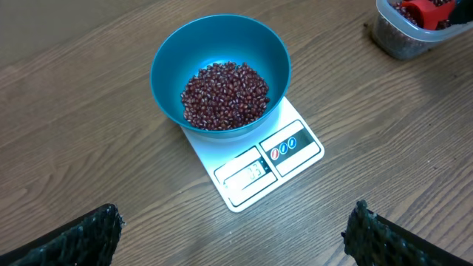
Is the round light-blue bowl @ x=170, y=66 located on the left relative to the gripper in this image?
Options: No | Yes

Yes

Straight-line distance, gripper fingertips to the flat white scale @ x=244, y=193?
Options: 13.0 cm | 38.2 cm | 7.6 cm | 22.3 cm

22.3 cm

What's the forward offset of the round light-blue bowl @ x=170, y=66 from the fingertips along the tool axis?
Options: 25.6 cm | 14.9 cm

25.6 cm

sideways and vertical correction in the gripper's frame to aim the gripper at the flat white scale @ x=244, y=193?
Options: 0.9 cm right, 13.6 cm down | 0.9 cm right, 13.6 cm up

0.9 cm right, 13.6 cm down

